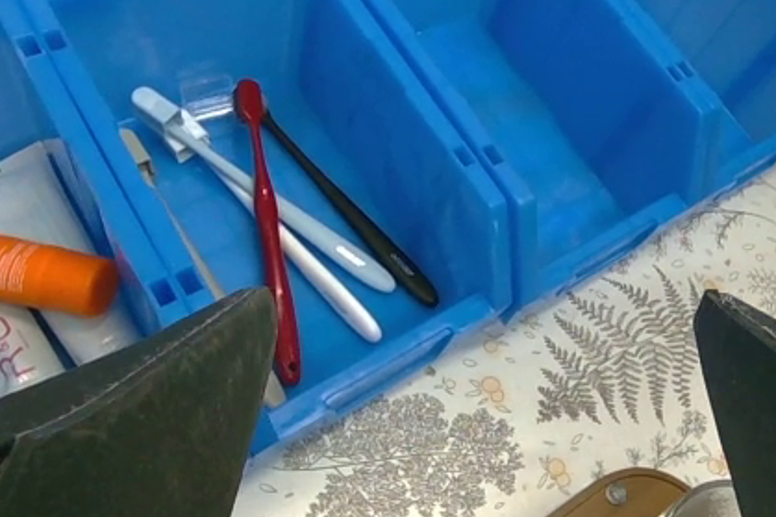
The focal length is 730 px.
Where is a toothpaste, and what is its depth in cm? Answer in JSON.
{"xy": [17, 330], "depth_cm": 33.7}
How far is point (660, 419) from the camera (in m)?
0.451
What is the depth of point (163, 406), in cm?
10.1
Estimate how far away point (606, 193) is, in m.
0.518
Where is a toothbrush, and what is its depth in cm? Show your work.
Location: (267, 197)
Edge pixels: (246, 79), (292, 384)
Span in pixels = √((292 − 246)² + (384 − 79)²) = 308 px
Physical span ≈ 18.2 cm
Depth = focal length × physical span ÷ span in pixels = 730 × 18.2 ÷ 308 = 43.1 cm
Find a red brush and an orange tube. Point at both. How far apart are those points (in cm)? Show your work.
Red brush: at (267, 256), depth ≈ 40.3 cm
Orange tube: at (8, 267), depth ≈ 32.5 cm
Offset across the image ≈ 9.4 cm
Depth offset = 40.3 − 32.5 = 7.8 cm
Straight-line distance = √(offset across the image² + depth offset²) = √(9.4² + 7.8²) = 12.2 cm
